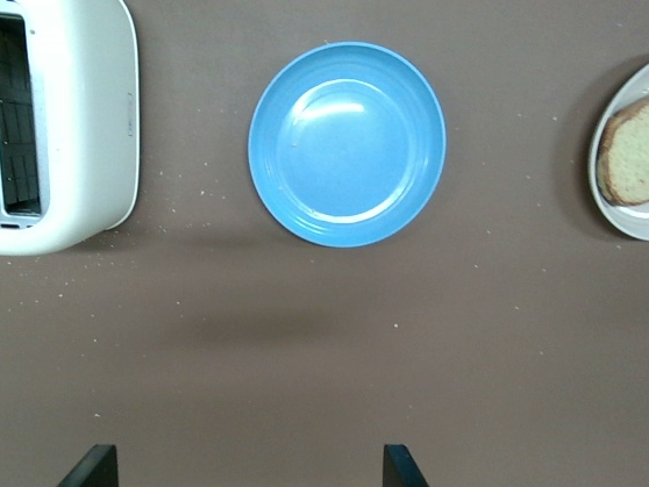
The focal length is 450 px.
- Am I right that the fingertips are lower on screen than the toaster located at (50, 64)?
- Yes.
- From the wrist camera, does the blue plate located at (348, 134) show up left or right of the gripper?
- My answer: right.
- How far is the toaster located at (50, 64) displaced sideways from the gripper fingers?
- For the toaster located at (50, 64): 6 inches to the left.
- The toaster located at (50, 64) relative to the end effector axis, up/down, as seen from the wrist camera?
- Moving 8 inches up aligns it.
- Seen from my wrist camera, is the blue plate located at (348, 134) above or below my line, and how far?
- Shift 7 inches up to line up.
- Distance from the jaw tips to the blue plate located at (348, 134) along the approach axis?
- Approx. 12 inches.
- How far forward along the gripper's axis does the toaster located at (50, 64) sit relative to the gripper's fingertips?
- I'd say 6 inches.
